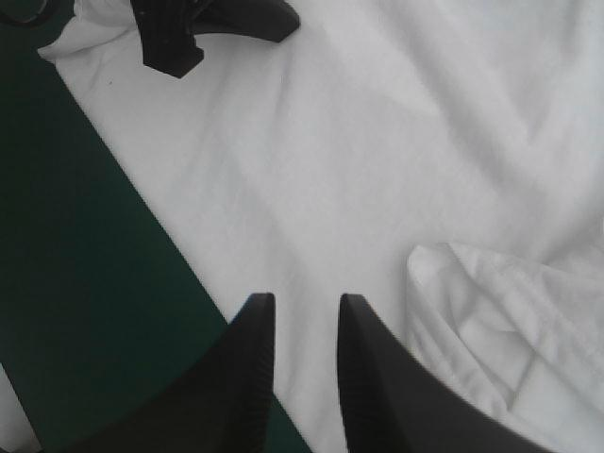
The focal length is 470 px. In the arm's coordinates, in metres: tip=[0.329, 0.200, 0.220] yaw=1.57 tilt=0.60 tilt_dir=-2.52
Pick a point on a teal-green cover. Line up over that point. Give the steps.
Teal-green cover: at (86, 284)
Spot straight below the gripper: (396, 293)
Gap right in the picture ≈ -0.224 m
Gap up in the picture ≈ -0.005 m
Picture right, in the arm's axes = (cos(yaw), sin(yaw)) = (cos(1.57), sin(1.57)) = (0.001, 1.000)
Picture up, in the arm's axes = (-sin(yaw), cos(yaw)) = (-1.000, 0.001)
Move = gap right * picture right + gap up * picture up = -0.224 * (0.001, 1.000) + (-0.005) * (-1.000, 0.001) = (0.005, -0.224) m
Goal = tip + move = (0.329, 0.200) + (0.005, -0.224) = (0.334, -0.024) m
Distance to move = sqrt(0.005^2 + (-0.224)^2) = 0.224 m
Already lined up (within 0.02 m)? 0.224 >= 0.02, so no
